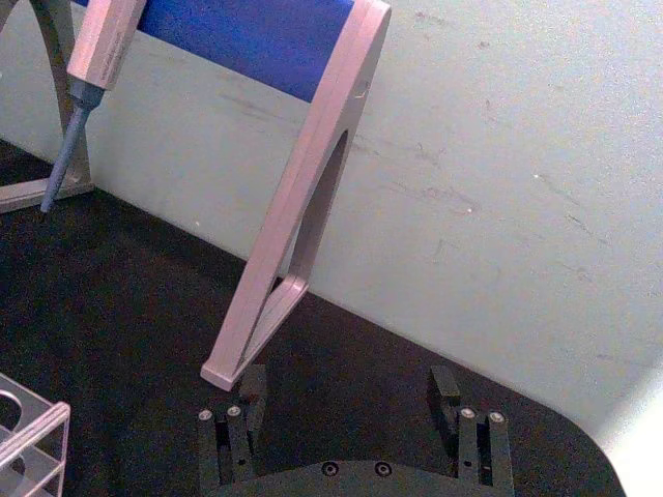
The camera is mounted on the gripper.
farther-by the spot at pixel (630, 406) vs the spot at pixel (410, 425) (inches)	3
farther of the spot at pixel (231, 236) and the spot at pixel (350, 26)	spot at pixel (231, 236)
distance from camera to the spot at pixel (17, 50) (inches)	18
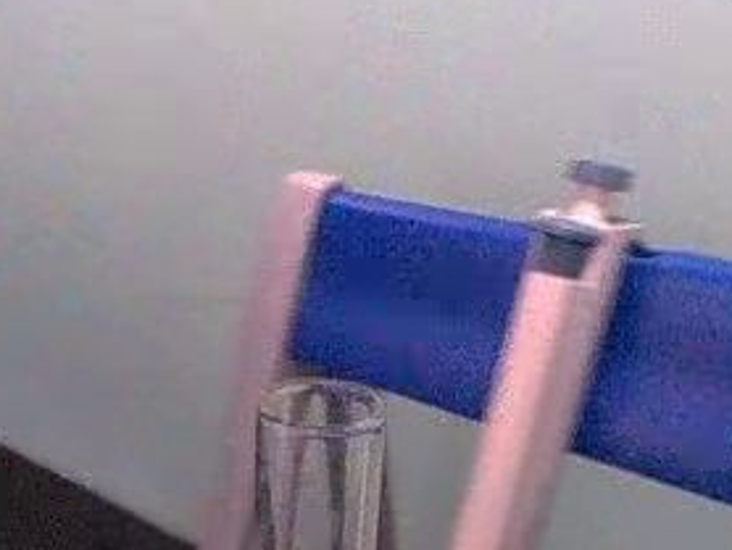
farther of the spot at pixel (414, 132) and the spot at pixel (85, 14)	spot at pixel (85, 14)
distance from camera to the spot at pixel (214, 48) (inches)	23
